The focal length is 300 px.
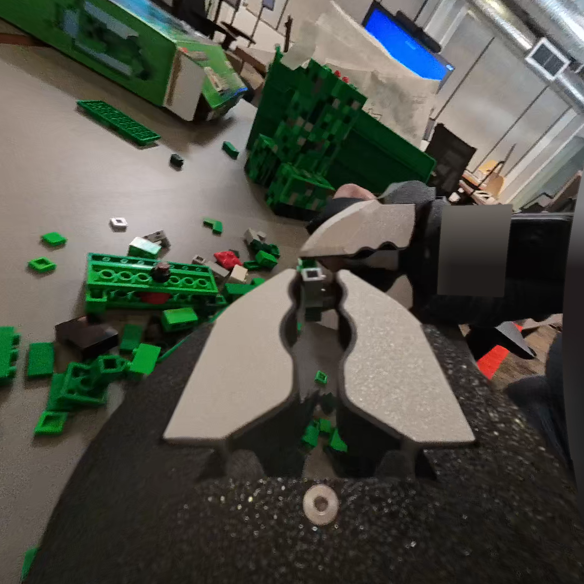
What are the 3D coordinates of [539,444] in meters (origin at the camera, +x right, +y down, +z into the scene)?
(0.051, 0.032, 0.058)

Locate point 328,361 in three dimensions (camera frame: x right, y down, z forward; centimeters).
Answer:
(2.9, 5.1, 22.0)

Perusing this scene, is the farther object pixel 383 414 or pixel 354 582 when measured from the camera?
pixel 383 414

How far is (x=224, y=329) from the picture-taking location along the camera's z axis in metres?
0.09

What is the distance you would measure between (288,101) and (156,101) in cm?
16.7

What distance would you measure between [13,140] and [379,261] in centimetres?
27.3

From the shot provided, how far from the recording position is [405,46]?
15.477ft

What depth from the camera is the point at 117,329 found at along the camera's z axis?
0.542ft

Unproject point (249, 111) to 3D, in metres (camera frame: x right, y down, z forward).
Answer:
(-0.082, -0.374, 0.640)

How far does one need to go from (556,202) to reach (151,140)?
7.588ft

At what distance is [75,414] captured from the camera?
0.13 meters

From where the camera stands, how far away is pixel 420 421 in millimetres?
64

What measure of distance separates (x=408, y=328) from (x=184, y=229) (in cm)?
21.0

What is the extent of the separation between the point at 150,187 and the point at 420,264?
9.09 inches

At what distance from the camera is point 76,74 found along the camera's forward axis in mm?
361

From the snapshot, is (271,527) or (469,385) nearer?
(271,527)

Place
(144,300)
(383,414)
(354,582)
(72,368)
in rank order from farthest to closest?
(144,300), (72,368), (383,414), (354,582)

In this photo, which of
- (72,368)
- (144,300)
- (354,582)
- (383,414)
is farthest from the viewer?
(144,300)

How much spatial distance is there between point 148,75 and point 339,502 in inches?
18.87

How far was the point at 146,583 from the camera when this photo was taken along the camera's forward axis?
0.141ft

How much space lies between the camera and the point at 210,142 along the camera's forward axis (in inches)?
16.18

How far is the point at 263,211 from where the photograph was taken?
1.119 feet

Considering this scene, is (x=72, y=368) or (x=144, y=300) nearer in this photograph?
(x=72, y=368)
